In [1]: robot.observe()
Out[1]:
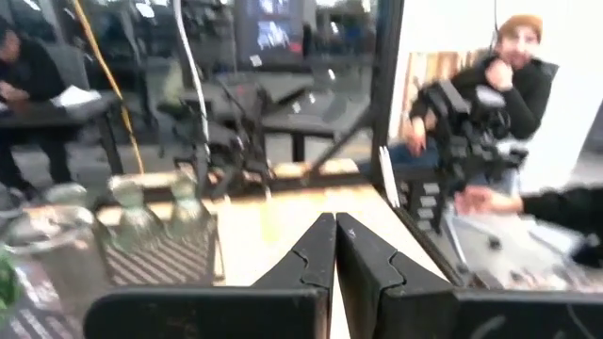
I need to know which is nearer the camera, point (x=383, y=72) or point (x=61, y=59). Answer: point (x=383, y=72)
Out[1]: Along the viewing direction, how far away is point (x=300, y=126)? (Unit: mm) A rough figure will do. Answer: about 1050 mm
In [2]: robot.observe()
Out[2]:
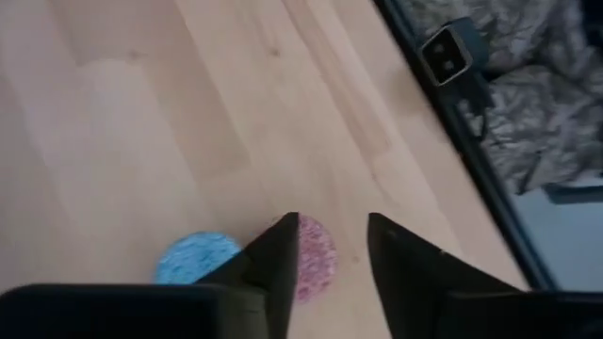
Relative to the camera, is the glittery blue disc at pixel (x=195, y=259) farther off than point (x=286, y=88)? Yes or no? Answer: no
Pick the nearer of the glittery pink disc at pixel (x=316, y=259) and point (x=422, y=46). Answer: the glittery pink disc at pixel (x=316, y=259)
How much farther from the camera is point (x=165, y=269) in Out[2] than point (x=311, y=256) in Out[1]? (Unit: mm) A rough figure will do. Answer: 124 mm
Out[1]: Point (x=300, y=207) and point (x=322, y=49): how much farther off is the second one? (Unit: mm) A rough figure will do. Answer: about 2208 mm
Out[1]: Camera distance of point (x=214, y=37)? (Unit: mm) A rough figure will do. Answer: about 2549 mm
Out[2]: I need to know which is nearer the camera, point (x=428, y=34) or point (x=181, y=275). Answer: point (x=181, y=275)
